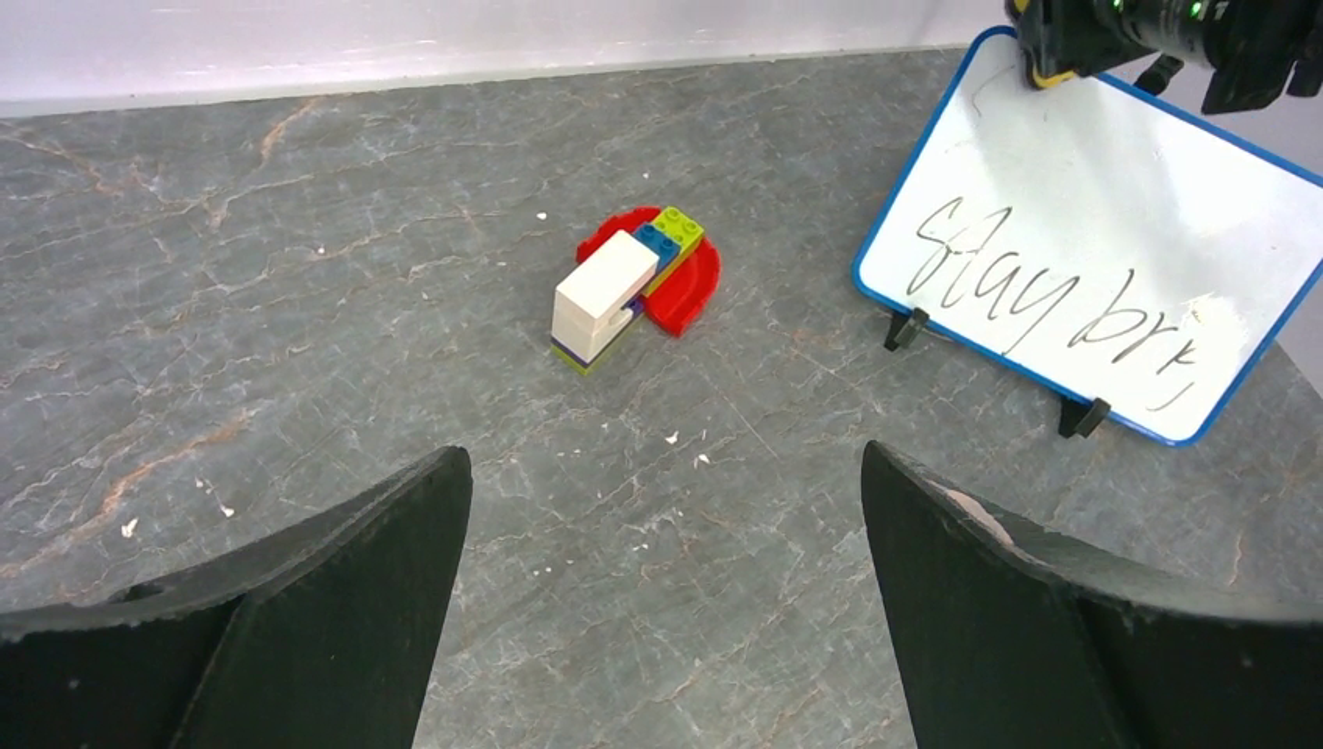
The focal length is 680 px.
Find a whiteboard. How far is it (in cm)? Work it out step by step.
Position in the image: (1077, 267)
Edges: (915, 148), (1279, 330)
Span in the image = sqrt((1279 - 915)**2 + (330 - 148)**2) = 407 px
Real span ~ 29.9 cm
Distance from the camera = focal length * real span / span in the image = 680 * 29.9 / 407 = 50.0 cm
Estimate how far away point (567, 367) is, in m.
0.466
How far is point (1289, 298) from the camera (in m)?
0.486
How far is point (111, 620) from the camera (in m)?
0.059
